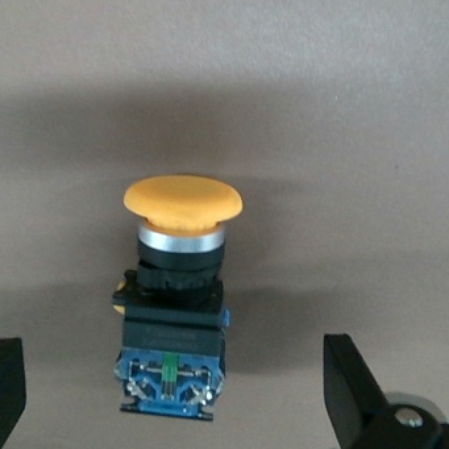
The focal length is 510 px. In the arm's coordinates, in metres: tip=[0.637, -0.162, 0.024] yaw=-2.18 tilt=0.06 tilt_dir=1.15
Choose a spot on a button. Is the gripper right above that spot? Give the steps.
Button: pixel (178, 275)
Spot straight below the gripper: (175, 337)
Error right in the image ≈ 0.001 m
Error up in the image ≈ 0.020 m
Image right, in the arm's axes = (cos(yaw), sin(yaw)) = (cos(-2.18), sin(-2.18)) = (-0.572, -0.820)
Image up, in the arm's axes = (-sin(yaw), cos(yaw)) = (0.820, -0.572)
Move = error right * image right + error up * image up = 0.001 * (-0.572, -0.820) + 0.020 * (0.820, -0.572) = (0.016, -0.012) m
Goal = tip + move = (0.637, -0.162) + (0.016, -0.012) = (0.653, -0.174) m
Length of the move = sqrt(0.016^2 + (-0.012)^2) = 0.02000 m
Lined up (within 0.02 m)? 0.02000 >= 0.02, so no
